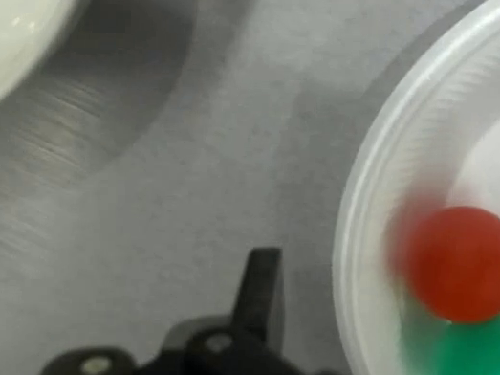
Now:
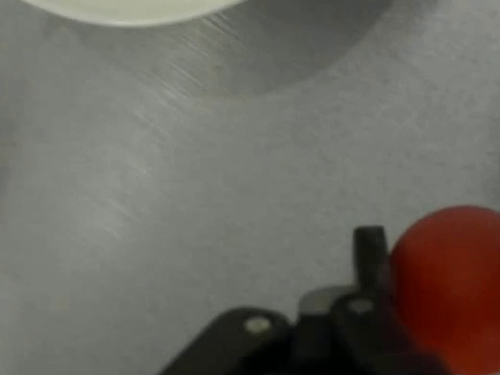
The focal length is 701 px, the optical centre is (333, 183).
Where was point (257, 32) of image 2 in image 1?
[44, 128]
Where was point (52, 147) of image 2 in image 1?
out of view
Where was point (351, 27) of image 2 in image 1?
[139, 113]
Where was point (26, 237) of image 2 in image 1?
out of view
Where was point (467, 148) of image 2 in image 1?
[277, 219]
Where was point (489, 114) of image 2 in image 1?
[291, 183]
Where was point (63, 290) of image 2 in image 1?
out of view
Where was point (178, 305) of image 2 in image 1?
out of view
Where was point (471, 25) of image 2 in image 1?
[258, 98]
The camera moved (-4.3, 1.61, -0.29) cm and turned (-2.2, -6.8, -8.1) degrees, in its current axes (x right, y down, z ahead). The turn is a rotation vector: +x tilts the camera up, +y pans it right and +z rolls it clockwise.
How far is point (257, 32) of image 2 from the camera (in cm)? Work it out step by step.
Same point in image 1: (44, 128)
Lens distortion: small
With the camera's turn undone = (44, 128) rotated by (2.2, 6.8, 8.1) degrees = (148, 70)
Shift in x = 148 - 257 = -109 px
Pixels from centre = 148 - 333 = -185 px
Depth = (focal length · move right - pixels from centre · move ahead) / shift = (701 · (-4.3) - (-185) · (-0.29)) / (-109) = (-3014.3 - 53.65) / (-109) = -3067.95 / (-109) = 28.1 cm
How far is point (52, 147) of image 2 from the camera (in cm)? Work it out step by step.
Same point in image 1: out of view, so can't triangulate
Estimated depth ≈ 32.4 cm
